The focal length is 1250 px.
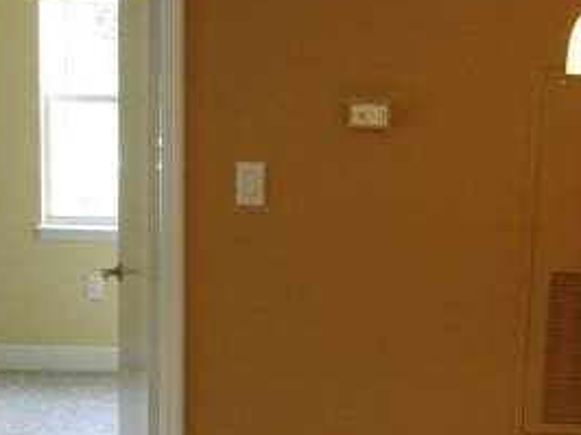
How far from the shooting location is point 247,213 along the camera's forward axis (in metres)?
3.43

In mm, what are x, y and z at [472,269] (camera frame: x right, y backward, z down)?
(498, -3412, 144)

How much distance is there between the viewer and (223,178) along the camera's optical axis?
11.2ft

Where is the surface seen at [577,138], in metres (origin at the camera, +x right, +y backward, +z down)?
(0.77, -3.37, -0.21)

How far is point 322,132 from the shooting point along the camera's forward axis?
11.2 ft

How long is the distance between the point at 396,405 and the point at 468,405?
20cm

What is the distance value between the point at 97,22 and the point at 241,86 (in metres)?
3.55

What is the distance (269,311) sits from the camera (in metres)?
3.45

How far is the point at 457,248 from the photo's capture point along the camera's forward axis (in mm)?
3412

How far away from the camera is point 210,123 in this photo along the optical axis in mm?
3410

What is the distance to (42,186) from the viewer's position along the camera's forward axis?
22.2 feet

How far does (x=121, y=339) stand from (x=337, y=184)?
43.8 inches

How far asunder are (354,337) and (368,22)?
2.79 ft

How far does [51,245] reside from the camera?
22.2ft

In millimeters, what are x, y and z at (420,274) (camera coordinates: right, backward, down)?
(356, -3422, 156)

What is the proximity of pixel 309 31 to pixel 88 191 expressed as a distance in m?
3.67

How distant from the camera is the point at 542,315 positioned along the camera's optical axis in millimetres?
3410

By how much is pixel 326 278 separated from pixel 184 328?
418 mm
